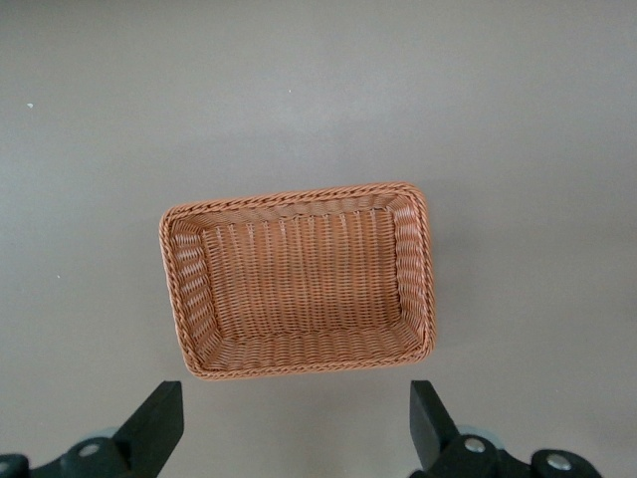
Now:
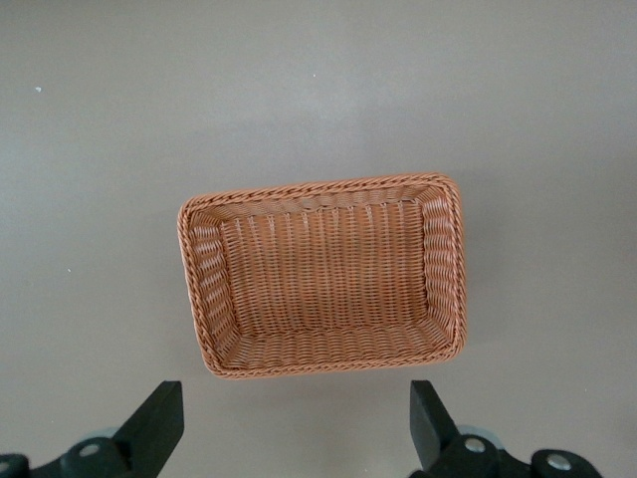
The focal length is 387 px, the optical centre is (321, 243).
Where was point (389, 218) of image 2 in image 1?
[363, 225]
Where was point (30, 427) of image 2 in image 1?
[19, 429]
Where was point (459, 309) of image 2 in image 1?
[428, 312]
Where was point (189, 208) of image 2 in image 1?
[170, 217]
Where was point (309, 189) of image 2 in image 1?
[282, 198]
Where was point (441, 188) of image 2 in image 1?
[408, 197]
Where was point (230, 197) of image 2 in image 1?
[208, 206]
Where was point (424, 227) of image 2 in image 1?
[395, 234]
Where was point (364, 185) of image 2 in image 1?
[335, 194]
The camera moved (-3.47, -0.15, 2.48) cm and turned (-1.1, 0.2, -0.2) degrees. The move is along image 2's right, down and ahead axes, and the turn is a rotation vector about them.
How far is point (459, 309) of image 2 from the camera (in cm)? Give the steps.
In image 1: (428, 312)
Lens distortion: small
Without the rotation = (428, 312) rotated by (1.1, -0.2, 0.2) degrees = (426, 305)
Parallax in x = 426 - 459 = -33 px
Pixels from centre = 426 - 321 = 105 px
Depth = (focal length × move right - pixels from centre × move ahead) / parallax = (387 × (-3.47) - 105 × 2.48) / (-33) = (-1342.89 - 260.4) / (-33) = -1603.29 / (-33) = 48.6 cm
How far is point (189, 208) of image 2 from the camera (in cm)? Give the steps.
In image 1: (170, 217)
Lens distortion: small
Without the rotation = (170, 217) rotated by (1.1, -0.2, 0.2) degrees = (168, 209)
Parallax in x = 168 - 189 = -21 px
Pixels from centre = 168 - 321 = -153 px
Depth = (focal length × move right - pixels from centre × move ahead) / parallax = (387 × (-3.47) - (-153) × 2.48) / (-21) = (-1342.89 - (-379.44)) / (-21) = -963.45 / (-21) = 45.9 cm
